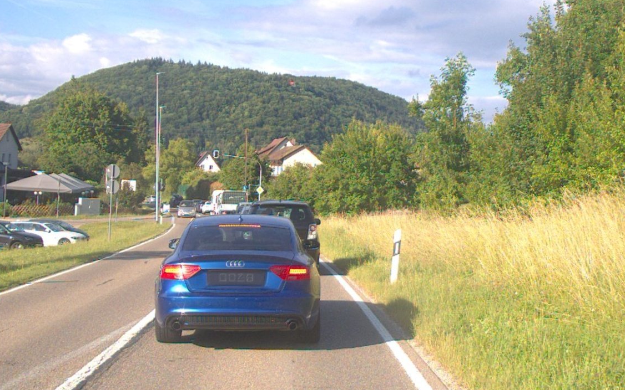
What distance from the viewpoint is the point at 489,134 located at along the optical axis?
26585 mm

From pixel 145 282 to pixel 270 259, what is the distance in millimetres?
8838

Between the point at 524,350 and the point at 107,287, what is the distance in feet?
32.6

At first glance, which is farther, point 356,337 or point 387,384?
point 356,337

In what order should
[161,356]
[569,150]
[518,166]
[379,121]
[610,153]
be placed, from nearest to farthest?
1. [161,356]
2. [610,153]
3. [569,150]
4. [518,166]
5. [379,121]

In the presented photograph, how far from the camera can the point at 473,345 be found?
9.00 m

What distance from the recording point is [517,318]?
1016 centimetres

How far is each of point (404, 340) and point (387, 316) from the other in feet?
7.58

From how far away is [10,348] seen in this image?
9544 mm

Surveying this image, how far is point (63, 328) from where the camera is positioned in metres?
11.0

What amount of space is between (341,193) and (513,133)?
33.5 m

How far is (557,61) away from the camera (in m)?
24.1

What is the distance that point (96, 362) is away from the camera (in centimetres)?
862

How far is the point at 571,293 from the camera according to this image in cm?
1141

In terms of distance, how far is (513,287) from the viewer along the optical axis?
1326cm

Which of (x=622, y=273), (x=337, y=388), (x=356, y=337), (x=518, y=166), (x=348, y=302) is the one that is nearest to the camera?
(x=337, y=388)

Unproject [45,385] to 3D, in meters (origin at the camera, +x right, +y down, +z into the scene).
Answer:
(-2.24, 1.53, 7.53)

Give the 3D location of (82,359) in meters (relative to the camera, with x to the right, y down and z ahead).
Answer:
(-2.25, 1.54, 8.79)

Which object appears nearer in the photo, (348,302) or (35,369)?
(35,369)

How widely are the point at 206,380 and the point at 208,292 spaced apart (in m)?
1.21

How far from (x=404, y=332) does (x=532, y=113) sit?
12463 mm

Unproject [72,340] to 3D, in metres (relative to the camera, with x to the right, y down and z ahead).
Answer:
(-2.69, 1.56, 10.10)

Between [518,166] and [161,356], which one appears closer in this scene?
[161,356]
